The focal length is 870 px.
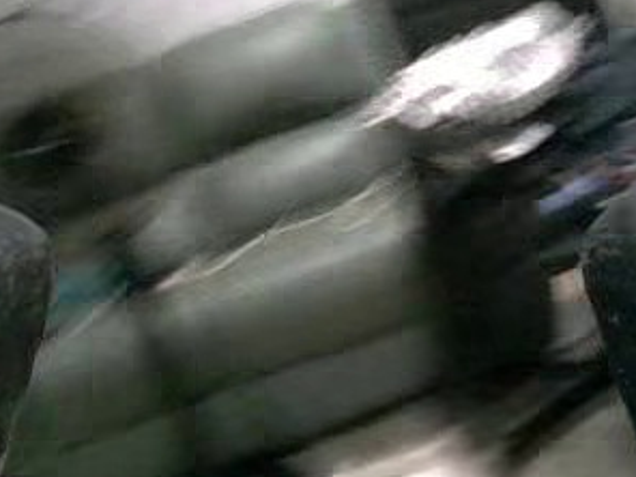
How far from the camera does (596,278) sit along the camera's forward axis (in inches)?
3.88

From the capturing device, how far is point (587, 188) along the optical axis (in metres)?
1.298

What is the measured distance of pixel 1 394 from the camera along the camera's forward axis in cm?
8.7

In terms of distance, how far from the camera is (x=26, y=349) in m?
0.094
